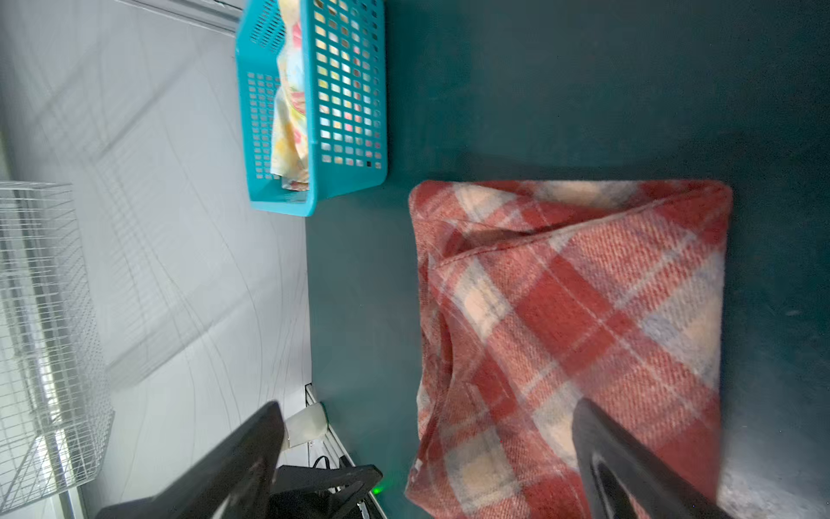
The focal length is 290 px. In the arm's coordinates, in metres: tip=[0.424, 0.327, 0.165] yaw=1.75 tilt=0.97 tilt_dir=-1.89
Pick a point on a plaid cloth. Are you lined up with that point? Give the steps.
Plaid cloth: pixel (572, 276)
Spot straight below the gripper: (584, 336)
Gap right in the image ≈ -0.007 m
Gap up in the image ≈ 0.032 m
Image right, in the arm's axes = (cos(yaw), sin(yaw)) = (cos(1.75), sin(1.75)) = (-0.178, 0.984)
Image up, in the arm's axes = (-sin(yaw), cos(yaw)) = (-0.984, -0.178)
Move = gap right × image right + gap up × image up = -0.007 × (-0.178, 0.984) + 0.032 × (-0.984, -0.178) = (-0.030, -0.013) m
New position = tip + move = (0.424, 0.327) + (-0.030, -0.013) = (0.394, 0.314) m
Distance to move = √((-0.030)² + (-0.013)²) = 0.033 m
Lined up (within 0.02 m)? 0.033 ≥ 0.02, so no
